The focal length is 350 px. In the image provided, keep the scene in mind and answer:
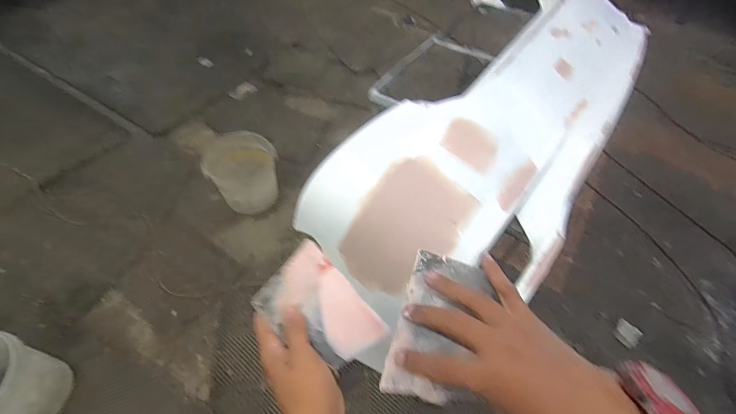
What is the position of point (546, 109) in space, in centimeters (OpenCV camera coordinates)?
(40.1, -21.9, 78.1)

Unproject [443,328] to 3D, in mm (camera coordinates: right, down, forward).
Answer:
(67, 108, 308)

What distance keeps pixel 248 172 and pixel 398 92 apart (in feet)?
3.893

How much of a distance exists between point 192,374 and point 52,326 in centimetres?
59.7

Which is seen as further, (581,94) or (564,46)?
(564,46)

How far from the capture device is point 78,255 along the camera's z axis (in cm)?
158.9

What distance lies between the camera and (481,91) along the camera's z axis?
0.833 m

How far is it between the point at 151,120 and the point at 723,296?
10.859 feet

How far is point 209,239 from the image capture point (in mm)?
1703

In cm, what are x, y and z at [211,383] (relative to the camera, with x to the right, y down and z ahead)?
(-61.3, 69.0, 136.2)

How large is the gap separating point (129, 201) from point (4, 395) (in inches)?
37.13

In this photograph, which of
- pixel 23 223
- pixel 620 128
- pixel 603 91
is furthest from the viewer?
pixel 620 128

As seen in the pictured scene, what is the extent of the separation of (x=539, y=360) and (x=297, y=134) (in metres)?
2.138

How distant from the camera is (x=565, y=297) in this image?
1.617 metres

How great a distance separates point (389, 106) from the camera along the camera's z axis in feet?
2.815

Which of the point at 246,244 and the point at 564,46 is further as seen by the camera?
the point at 246,244

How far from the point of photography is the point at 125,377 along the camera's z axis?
133.0 centimetres

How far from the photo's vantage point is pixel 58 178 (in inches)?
70.52

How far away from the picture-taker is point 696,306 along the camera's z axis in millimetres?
1605

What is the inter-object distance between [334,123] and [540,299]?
1.498 metres

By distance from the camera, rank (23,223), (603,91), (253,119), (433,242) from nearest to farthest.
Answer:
1. (433,242)
2. (603,91)
3. (23,223)
4. (253,119)

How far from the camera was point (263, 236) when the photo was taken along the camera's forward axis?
1.714 meters

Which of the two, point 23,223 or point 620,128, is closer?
point 23,223
